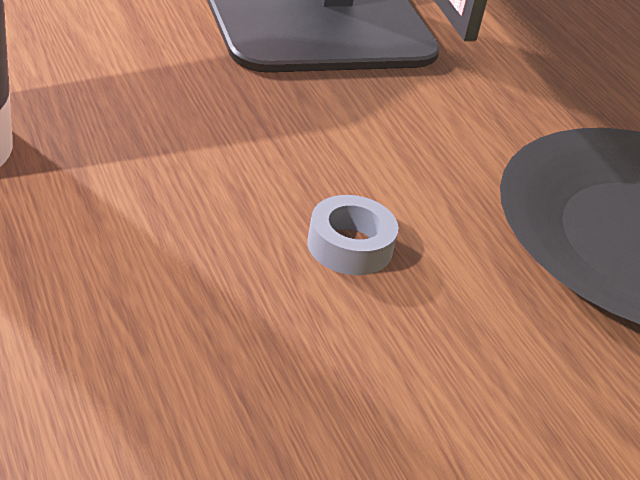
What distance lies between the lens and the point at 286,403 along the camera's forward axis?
1.732ft

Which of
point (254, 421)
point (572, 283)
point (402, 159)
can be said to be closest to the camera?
point (254, 421)

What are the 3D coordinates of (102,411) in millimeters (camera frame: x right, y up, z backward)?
(-107, -84, -508)

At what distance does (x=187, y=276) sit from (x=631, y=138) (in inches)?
13.62

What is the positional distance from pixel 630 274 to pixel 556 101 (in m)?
0.203

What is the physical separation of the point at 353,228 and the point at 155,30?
0.262 meters

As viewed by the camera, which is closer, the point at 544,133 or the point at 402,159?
the point at 402,159

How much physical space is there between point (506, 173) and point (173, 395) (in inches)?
11.04

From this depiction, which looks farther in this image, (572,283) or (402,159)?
(402,159)

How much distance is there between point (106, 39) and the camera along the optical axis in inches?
30.51

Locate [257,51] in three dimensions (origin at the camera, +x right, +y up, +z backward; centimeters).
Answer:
(-4.7, 14.1, -77.2)

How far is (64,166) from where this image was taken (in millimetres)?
651

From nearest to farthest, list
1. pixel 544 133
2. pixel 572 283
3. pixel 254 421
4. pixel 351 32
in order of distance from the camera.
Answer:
pixel 254 421 → pixel 572 283 → pixel 544 133 → pixel 351 32

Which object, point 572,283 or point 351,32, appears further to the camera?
point 351,32

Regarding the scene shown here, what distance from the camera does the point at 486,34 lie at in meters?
0.866

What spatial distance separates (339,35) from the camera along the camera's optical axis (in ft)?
2.653

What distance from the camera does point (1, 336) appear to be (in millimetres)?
536

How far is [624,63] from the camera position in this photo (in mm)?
860

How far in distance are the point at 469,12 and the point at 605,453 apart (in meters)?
0.248

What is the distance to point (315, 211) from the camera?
62.1cm

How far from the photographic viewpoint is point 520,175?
68.5 centimetres

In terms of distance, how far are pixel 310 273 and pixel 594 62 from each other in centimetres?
37.8

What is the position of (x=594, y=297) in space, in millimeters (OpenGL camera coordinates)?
(159, -33, -598)
